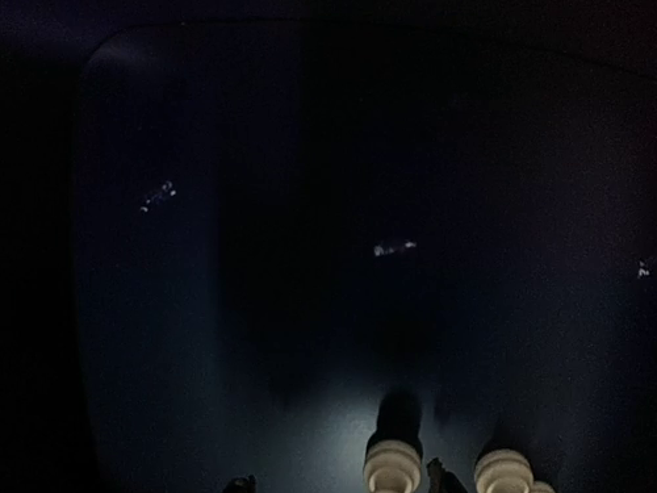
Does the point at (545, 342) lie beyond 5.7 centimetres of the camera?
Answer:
Yes.
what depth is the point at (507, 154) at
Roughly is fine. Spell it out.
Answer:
Nine centimetres.
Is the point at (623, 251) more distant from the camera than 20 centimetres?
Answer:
No.
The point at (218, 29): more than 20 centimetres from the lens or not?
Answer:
No.
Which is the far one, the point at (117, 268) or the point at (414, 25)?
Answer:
The point at (117, 268).
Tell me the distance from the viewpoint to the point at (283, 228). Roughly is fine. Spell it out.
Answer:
Eleven centimetres.
